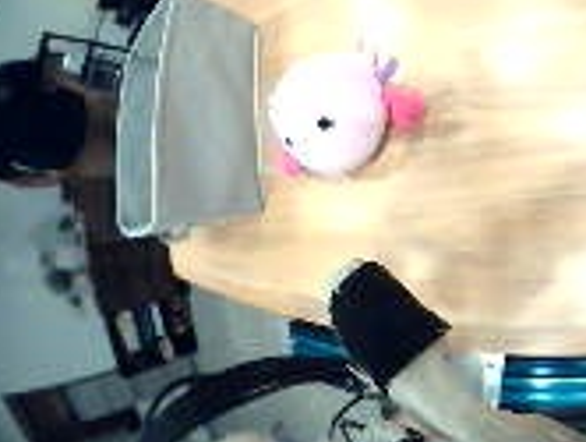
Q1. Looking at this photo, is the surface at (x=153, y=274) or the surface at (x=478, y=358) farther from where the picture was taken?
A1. the surface at (x=153, y=274)

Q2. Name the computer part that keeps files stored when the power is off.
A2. A storage drive, such as an SSD or hard disk, keeps files when the power is off.

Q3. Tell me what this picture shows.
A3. A blurry, sideways view shows a round pink plush toy with dark eyes beside a grey fabric-like bin on a light wooden table, with a black object, cables and dark furniture around it.

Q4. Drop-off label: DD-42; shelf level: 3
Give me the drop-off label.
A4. The drop-off label is DD-42.

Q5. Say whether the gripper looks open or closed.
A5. I can't tell for sure, because the gripper's jaws aren't clearly visible in this blurry view.

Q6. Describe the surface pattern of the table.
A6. Light wood grain

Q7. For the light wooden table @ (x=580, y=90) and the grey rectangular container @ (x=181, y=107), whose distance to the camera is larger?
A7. the grey rectangular container

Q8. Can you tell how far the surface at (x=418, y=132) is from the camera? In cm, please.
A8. around 23.1 centimeters

